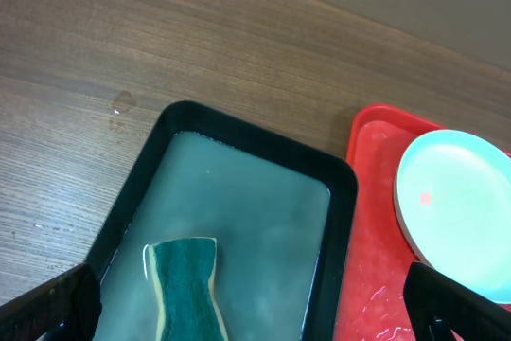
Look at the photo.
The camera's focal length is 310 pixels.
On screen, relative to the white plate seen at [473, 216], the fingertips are lower.
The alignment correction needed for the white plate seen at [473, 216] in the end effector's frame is 24.5 centimetres right and 12.1 centimetres down.
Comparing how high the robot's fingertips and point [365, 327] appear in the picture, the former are higher.
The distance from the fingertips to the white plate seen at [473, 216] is 34.5 centimetres.
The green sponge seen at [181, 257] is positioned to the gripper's left.
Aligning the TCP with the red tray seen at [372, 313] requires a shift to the right.
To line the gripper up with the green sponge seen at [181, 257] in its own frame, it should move 5.3 centimetres left and 8.9 centimetres down.
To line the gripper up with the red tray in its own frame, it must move 16.4 centimetres down.
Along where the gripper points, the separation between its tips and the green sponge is 11.0 centimetres.
